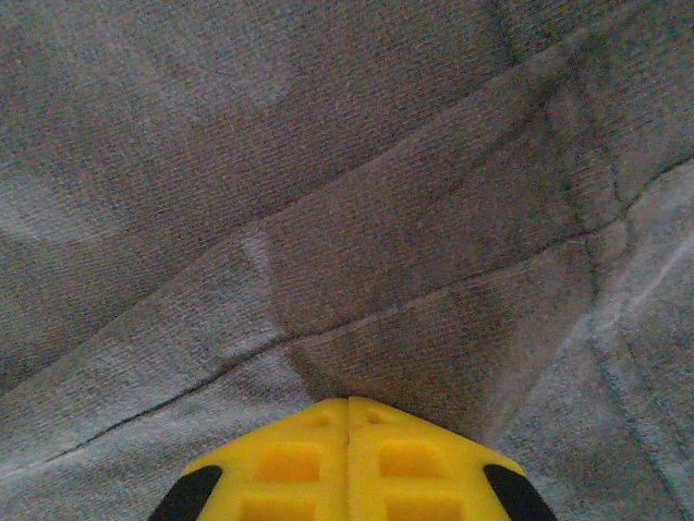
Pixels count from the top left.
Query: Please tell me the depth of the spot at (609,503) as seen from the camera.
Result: It's roughly 96 mm from the lens.
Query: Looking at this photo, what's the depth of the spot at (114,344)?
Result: 97 mm, roughly.
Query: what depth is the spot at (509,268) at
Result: 85 mm or so.
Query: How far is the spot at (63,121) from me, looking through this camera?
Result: Maybe 84 mm.
